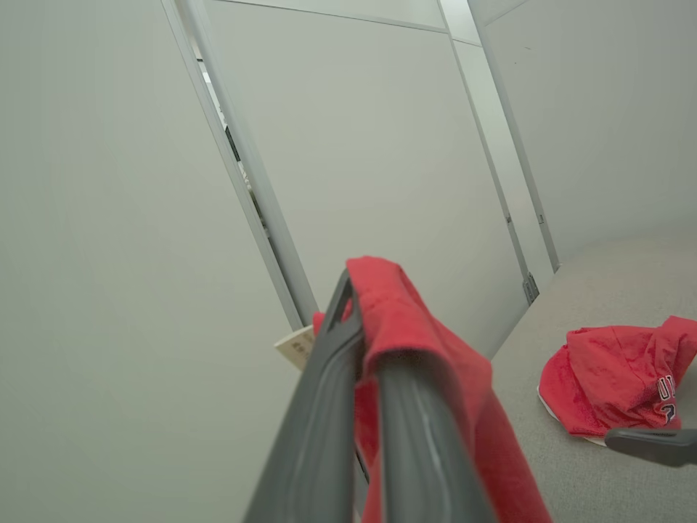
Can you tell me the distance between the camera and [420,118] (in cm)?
109.1

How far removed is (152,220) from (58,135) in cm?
16.6

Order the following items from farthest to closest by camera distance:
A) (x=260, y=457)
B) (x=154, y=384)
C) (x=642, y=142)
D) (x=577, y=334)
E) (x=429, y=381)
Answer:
1. (x=642, y=142)
2. (x=260, y=457)
3. (x=154, y=384)
4. (x=577, y=334)
5. (x=429, y=381)

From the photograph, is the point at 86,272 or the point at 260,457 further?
the point at 260,457

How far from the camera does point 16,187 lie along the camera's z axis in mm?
471

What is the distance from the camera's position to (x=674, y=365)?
1.241 feet

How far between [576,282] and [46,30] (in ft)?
3.748

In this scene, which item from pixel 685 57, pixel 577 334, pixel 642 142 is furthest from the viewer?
pixel 642 142

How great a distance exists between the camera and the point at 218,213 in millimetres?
655

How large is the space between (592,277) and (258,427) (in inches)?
32.86

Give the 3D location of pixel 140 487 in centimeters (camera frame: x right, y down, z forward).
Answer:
(-29.6, 32.2, 52.2)

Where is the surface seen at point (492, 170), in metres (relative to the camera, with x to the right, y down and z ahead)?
(0.593, -0.375, 1.400)

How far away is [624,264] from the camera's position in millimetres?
831

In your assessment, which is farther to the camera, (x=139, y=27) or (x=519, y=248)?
(x=519, y=248)

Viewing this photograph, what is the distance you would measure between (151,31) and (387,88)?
0.602 meters

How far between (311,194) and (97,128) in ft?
1.267

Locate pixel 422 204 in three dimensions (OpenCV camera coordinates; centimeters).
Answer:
(22.5, -17.3, 105.0)

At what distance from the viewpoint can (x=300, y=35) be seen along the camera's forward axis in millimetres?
790

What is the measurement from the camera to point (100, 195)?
0.535 m

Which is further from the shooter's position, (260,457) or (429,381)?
(260,457)

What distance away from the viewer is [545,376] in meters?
0.516

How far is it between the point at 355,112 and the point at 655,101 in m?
0.874

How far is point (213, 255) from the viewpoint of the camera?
0.639 meters
